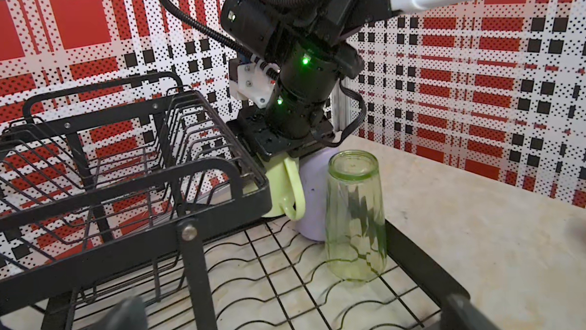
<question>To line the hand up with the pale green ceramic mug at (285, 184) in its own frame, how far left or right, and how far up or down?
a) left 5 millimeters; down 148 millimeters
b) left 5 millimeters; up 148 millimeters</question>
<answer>a)</answer>
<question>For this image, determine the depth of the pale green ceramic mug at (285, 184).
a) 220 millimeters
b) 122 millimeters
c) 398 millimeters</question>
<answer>c)</answer>
